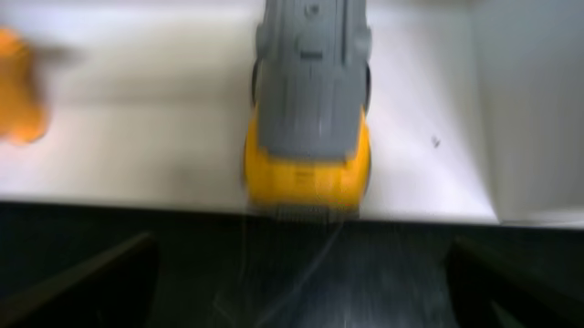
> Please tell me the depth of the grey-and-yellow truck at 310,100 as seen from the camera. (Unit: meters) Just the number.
0.110
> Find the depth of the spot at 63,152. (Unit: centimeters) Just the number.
17.6
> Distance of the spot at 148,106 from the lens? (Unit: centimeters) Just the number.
18.2
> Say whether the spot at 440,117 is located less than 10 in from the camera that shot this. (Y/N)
Y
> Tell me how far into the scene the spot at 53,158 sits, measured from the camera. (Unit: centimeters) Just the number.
17.5
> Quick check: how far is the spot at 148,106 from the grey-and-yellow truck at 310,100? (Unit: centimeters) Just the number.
11.9
